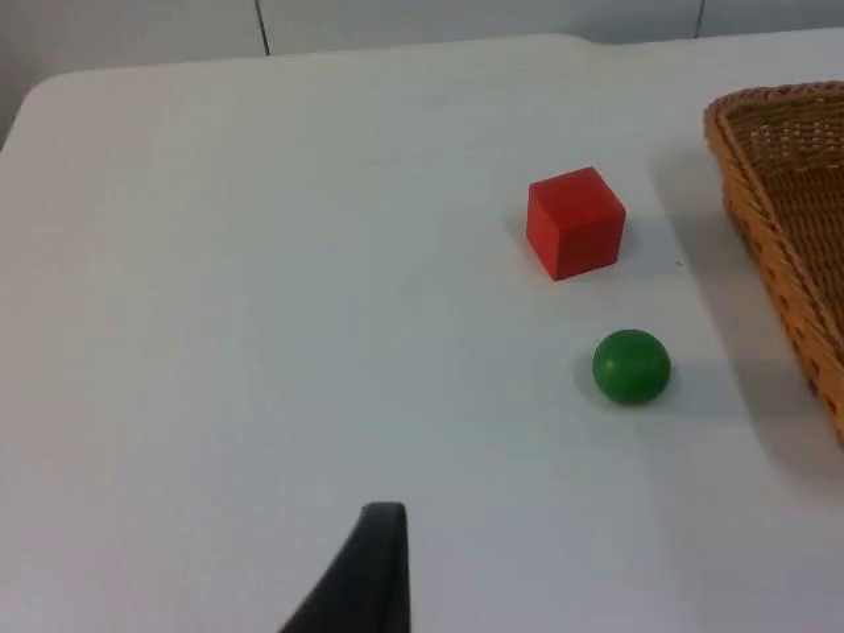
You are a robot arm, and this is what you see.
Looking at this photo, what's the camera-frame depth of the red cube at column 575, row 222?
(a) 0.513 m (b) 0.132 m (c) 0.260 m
(a) 0.513 m
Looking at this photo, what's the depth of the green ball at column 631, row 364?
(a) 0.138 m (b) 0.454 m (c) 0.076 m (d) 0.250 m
(b) 0.454 m
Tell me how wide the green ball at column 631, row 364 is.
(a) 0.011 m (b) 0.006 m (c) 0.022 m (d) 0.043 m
(d) 0.043 m
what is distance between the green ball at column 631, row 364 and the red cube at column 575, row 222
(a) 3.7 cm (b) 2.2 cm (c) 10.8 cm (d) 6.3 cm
(c) 10.8 cm
